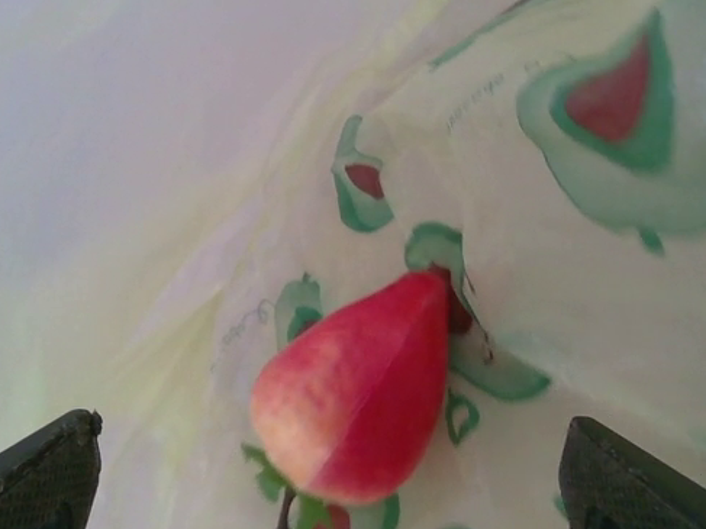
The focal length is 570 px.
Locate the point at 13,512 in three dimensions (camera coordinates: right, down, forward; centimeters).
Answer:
(-4.4, 3.2, 7.2)

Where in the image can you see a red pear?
[351, 407]

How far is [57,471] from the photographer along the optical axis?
0.269ft

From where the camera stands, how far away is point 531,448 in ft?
0.54

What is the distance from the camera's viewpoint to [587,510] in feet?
0.32

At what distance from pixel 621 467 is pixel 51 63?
385 millimetres

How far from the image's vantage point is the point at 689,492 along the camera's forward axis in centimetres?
8.0

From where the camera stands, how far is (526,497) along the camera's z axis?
0.530 feet

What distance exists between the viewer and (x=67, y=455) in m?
0.08

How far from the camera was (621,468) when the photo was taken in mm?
87

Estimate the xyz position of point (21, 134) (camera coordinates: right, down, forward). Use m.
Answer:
(-0.213, -0.084, 0.353)

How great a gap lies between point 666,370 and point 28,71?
38.7 cm

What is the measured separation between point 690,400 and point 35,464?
0.14m

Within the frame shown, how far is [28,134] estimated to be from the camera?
0.35 metres
